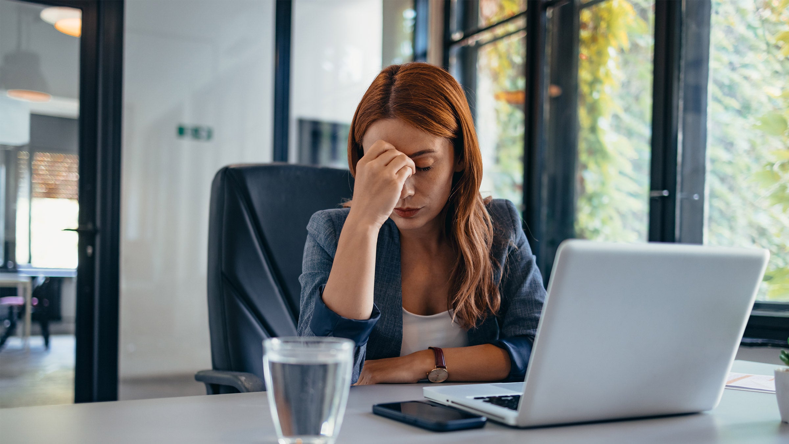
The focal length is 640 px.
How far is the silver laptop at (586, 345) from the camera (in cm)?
64.6
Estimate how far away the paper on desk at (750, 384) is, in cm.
98.6
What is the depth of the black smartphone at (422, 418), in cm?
66.8
